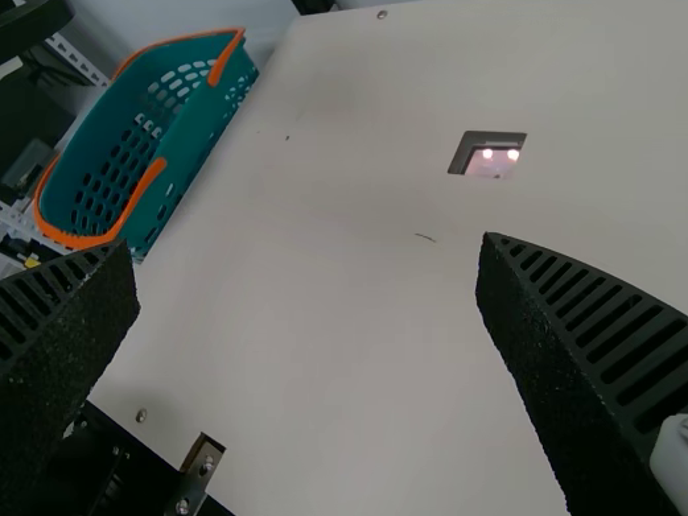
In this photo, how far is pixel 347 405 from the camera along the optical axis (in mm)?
429

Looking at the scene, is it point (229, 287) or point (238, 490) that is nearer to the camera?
point (238, 490)

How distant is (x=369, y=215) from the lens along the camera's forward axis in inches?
20.31

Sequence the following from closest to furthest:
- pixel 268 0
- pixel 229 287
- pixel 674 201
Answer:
pixel 674 201 → pixel 229 287 → pixel 268 0

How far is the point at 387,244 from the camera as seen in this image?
19.20 inches

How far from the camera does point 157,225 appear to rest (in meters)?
0.679

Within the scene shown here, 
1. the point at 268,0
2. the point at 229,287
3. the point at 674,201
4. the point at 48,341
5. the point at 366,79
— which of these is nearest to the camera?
the point at 48,341

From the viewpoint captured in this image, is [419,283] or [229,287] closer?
[419,283]

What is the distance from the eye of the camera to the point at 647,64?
1.452ft

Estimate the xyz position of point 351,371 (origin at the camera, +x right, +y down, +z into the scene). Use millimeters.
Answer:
(7, 97, 443)

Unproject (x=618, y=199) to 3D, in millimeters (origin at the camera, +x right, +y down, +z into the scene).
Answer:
(212, -45, 399)

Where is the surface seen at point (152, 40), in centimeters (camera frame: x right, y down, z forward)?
(-42.1, -48.0, 112.9)

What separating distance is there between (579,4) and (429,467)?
462 millimetres

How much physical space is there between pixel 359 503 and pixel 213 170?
18.26 inches

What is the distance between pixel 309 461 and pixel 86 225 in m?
0.597

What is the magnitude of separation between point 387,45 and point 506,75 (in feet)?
0.582

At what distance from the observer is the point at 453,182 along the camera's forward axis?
485mm

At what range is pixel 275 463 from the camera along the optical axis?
437 mm

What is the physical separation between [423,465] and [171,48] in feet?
2.530

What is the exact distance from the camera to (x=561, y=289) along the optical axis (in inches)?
3.69

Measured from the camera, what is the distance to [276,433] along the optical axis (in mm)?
450

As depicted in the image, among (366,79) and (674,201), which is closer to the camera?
(674,201)

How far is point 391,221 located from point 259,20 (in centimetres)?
57.8
